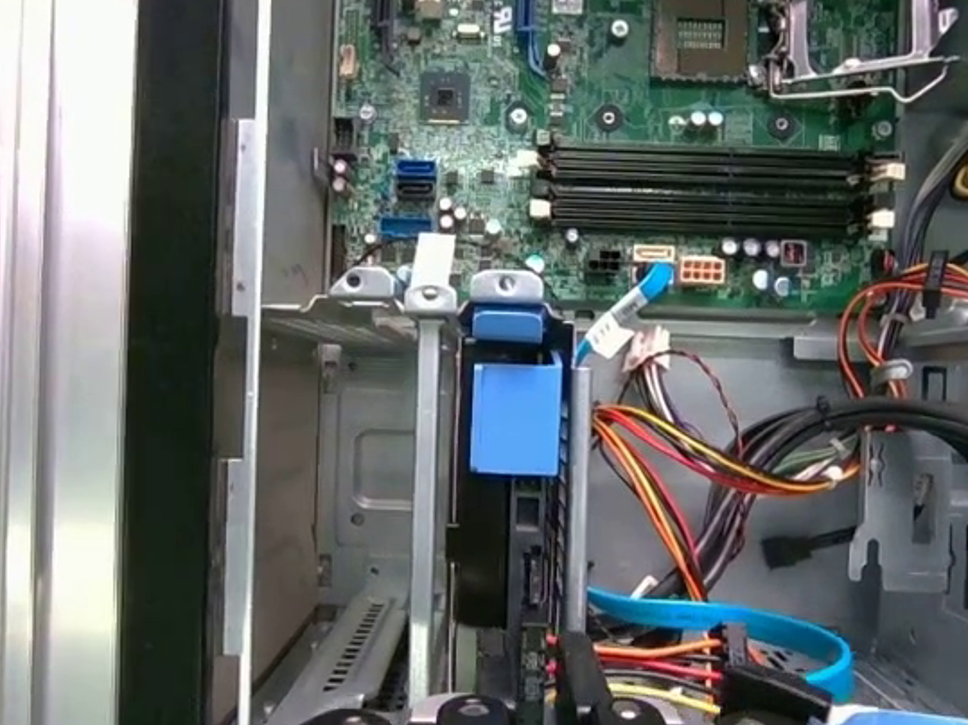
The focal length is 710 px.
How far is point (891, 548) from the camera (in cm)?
26.4
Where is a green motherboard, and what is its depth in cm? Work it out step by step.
Location: (595, 81)
Edges: (334, 130), (895, 130)
Span in pixels = 895 - 334 = 561 px
Actual span ≈ 24.0 cm
Depth = focal length × actual span / span in pixels = 710 × 24.0 / 561 = 30.4 cm
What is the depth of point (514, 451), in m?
0.168
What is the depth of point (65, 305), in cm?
32.9
